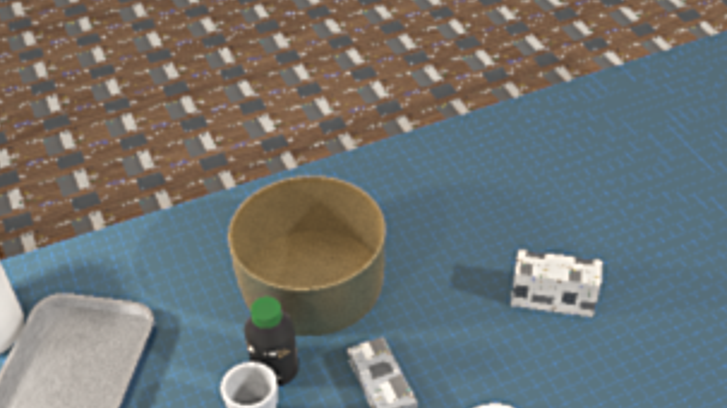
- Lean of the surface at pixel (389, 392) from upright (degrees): 90
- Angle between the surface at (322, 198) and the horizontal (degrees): 89
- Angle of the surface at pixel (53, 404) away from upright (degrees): 90
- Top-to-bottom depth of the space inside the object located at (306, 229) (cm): 8.3
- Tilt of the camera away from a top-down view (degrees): 45
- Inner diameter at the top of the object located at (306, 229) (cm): 16.6
